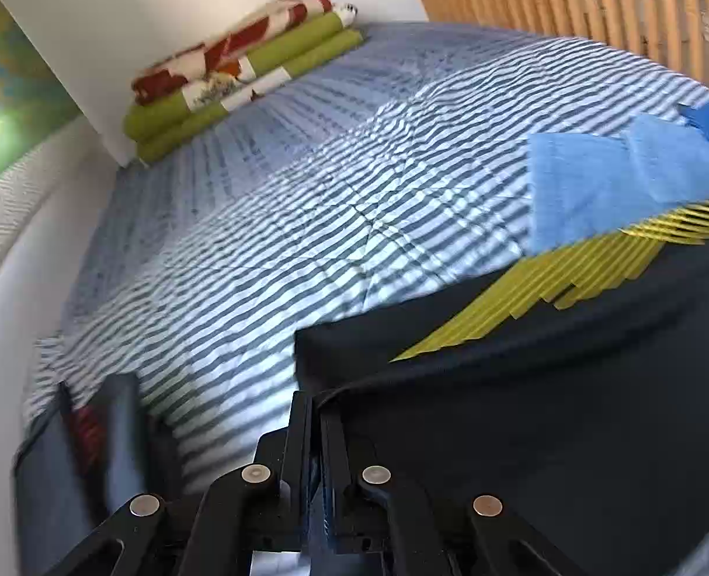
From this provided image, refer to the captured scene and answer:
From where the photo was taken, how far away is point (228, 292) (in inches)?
16.50

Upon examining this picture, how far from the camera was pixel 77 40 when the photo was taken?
959 millimetres

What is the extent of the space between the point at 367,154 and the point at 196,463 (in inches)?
17.68

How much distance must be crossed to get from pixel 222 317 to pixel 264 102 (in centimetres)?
83.0

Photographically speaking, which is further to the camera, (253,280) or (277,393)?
(253,280)

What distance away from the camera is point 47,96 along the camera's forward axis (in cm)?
89.7

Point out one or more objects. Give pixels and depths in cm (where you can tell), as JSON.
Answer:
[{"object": "dark pants", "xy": [546, 406]}, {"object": "yellow panel", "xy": [546, 283], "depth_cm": 26.8}]

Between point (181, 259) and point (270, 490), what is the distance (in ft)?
1.715

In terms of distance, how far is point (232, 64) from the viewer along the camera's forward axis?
0.997 metres

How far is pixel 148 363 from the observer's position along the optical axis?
396 millimetres

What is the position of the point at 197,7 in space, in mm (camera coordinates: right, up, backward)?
(-637, 1257, -1103)

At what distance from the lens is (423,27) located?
0.992 metres

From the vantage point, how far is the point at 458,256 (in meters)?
0.322

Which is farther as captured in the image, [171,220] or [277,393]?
[171,220]

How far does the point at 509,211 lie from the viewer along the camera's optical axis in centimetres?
33.0

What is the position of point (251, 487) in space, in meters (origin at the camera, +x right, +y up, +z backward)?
(-0.021, -0.043, -0.066)

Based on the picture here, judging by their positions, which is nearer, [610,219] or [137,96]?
[610,219]

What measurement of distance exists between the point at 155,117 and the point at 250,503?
1.371 metres
